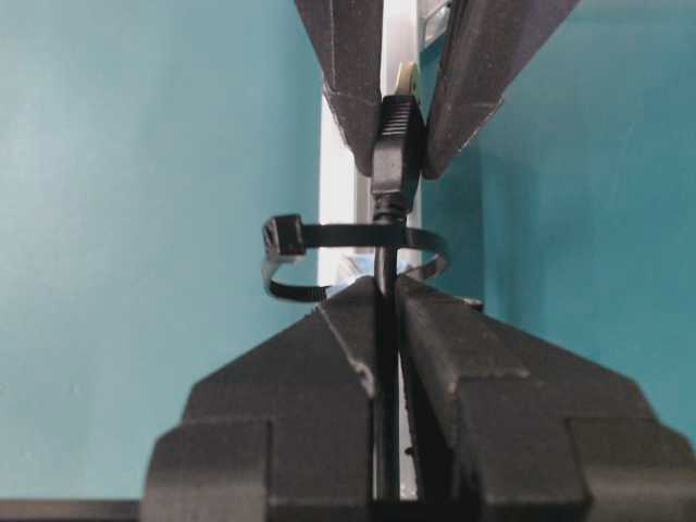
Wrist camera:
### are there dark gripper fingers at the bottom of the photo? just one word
yes

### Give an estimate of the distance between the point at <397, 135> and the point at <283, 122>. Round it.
~4 in

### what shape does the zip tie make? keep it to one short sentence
it's curved into a loop.

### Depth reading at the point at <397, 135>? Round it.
~6 in

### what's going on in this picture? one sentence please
dark gripper jaws reach in from the top and bottom around a thin black strand, with a black zip tie looped around it in front of a teal background.

